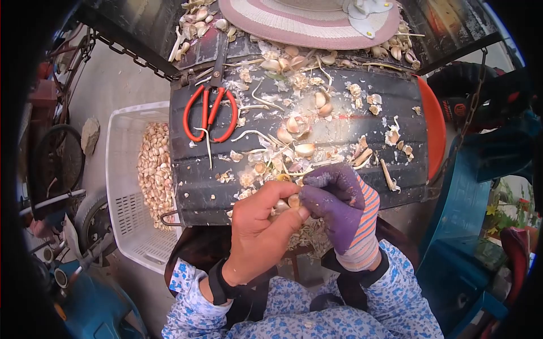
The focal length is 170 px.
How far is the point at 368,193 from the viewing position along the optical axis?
15.8 cm

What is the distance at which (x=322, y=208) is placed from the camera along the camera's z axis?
168 mm

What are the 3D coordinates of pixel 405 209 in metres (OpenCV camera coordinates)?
(0.656, 0.196, 0.733)

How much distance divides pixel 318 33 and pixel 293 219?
291 mm

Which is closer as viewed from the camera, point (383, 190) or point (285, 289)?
point (383, 190)

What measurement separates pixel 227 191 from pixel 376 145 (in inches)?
10.96

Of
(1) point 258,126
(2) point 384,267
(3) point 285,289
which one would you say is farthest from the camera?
(3) point 285,289

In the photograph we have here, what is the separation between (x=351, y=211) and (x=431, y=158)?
2.702ft

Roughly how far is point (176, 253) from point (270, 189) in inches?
10.20

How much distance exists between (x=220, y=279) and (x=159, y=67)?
0.359 m

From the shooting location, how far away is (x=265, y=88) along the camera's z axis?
10.47 inches

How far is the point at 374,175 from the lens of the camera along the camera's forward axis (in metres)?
0.284

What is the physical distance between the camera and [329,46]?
21.8 centimetres

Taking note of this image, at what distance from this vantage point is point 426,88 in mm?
533

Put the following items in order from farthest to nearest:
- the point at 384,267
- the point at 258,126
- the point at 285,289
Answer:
the point at 285,289 > the point at 258,126 > the point at 384,267

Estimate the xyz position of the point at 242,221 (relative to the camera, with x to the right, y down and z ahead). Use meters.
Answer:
(-0.038, 0.046, 0.158)

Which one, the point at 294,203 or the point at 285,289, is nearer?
the point at 294,203

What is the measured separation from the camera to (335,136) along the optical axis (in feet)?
0.904

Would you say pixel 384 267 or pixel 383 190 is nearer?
pixel 384 267

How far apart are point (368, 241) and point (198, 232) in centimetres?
37.2

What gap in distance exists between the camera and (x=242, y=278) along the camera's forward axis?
0.544ft

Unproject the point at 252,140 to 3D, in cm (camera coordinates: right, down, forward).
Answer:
(-4.7, -5.3, 27.4)

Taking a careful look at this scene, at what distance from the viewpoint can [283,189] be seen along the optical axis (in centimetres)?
17.8
